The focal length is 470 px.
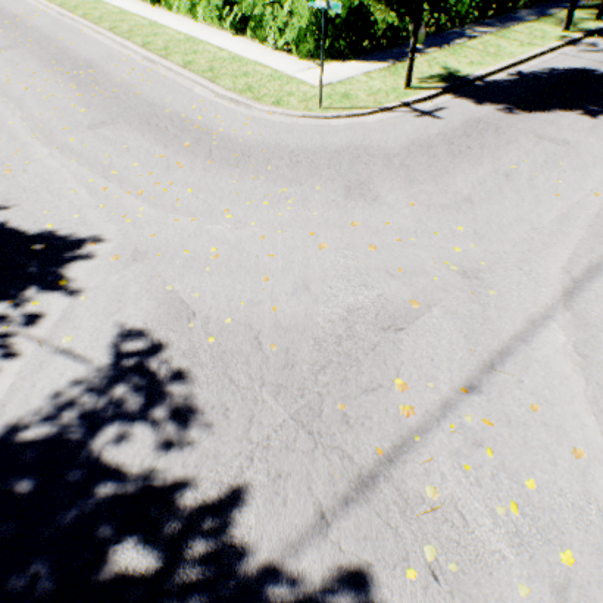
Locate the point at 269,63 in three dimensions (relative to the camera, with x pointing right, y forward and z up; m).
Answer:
(-0.91, 12.66, 6.82)

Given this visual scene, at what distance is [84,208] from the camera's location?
7.56 m

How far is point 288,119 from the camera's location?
399 inches

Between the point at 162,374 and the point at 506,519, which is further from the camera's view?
the point at 162,374

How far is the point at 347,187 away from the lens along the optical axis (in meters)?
8.14

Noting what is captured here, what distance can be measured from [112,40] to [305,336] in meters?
14.5

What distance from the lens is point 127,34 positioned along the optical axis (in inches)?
584

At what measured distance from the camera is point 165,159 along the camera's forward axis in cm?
877

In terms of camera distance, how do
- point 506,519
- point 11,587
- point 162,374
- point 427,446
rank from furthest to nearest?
point 162,374 → point 427,446 → point 506,519 → point 11,587

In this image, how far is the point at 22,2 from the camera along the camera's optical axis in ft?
62.5

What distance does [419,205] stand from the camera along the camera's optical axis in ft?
25.5

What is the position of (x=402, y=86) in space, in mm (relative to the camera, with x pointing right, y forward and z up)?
(2546, 11448, 5477)

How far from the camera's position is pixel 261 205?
7707mm

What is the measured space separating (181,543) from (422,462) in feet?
7.42

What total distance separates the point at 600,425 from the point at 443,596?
2.38 m

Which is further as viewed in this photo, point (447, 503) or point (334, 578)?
point (447, 503)

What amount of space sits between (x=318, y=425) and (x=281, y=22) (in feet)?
39.8

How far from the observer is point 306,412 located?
16.6 ft

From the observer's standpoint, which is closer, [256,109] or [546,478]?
[546,478]

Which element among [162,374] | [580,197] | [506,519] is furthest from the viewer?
[580,197]

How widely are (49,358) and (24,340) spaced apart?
0.48 metres

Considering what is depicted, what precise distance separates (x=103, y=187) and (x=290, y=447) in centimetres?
580

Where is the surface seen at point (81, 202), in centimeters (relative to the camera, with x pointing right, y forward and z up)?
(-377, 769, 170)
